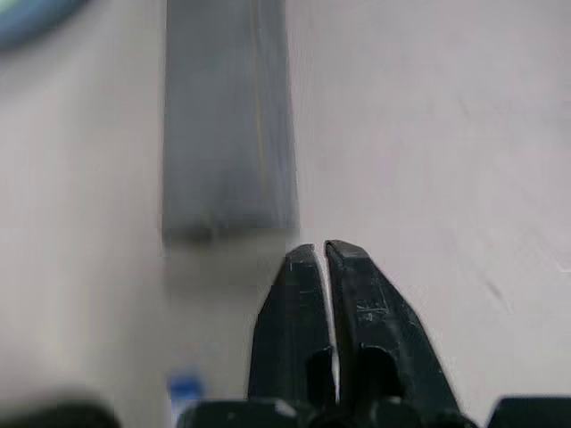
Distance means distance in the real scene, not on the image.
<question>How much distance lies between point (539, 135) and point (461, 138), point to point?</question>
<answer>Best guess: 2.6 cm.</answer>
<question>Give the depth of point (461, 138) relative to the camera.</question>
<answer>Point (461, 138) sits about 13.1 cm away.</answer>
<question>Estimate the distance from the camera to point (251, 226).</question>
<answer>The camera is 13.5 cm from point (251, 226).</answer>
